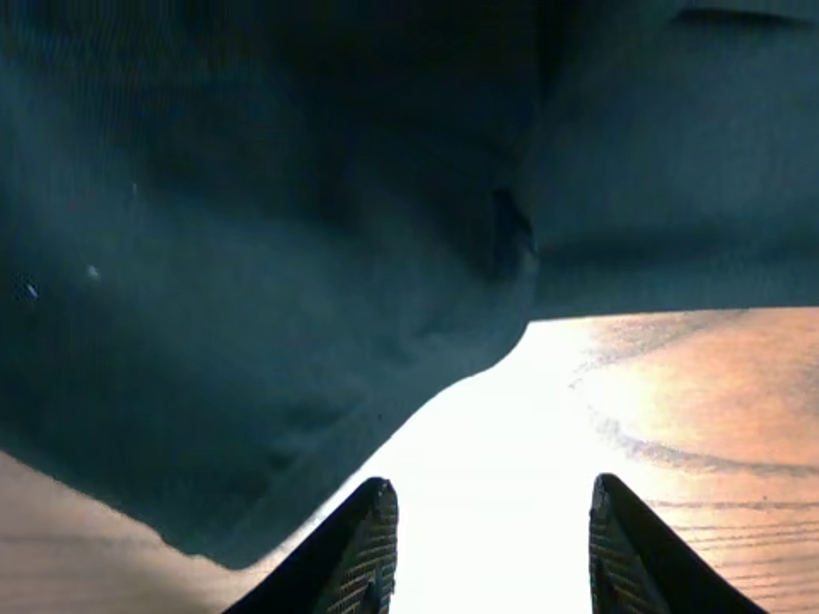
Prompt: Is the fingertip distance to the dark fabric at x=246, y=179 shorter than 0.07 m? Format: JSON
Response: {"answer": false}

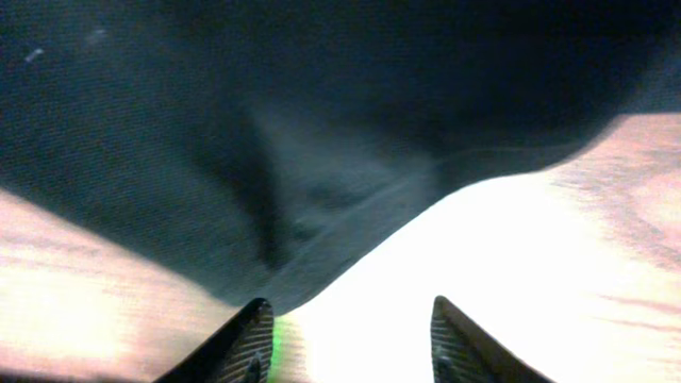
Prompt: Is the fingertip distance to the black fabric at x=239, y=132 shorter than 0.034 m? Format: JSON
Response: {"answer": false}

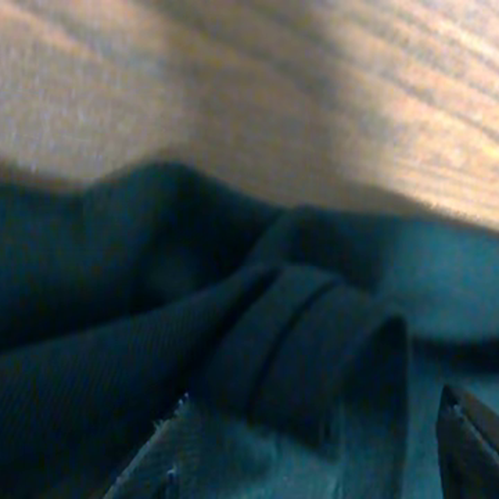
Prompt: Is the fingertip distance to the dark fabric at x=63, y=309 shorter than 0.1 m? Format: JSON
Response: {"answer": true}

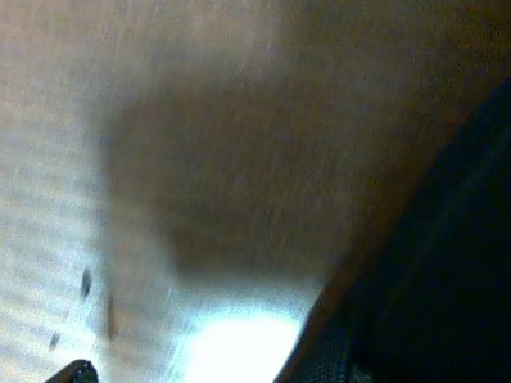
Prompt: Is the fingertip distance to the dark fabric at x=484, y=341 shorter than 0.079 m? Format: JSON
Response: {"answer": true}

